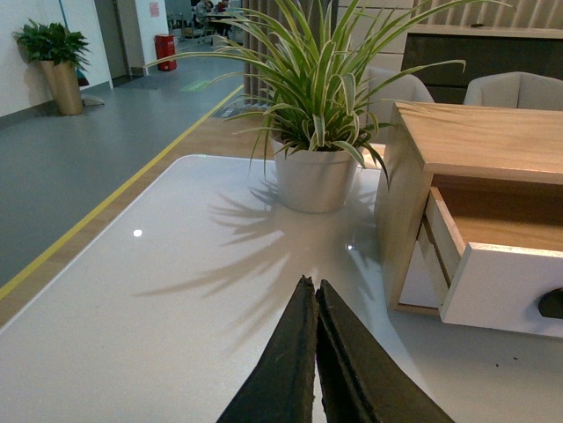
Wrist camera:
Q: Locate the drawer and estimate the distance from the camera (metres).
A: (501, 285), 0.261 metres
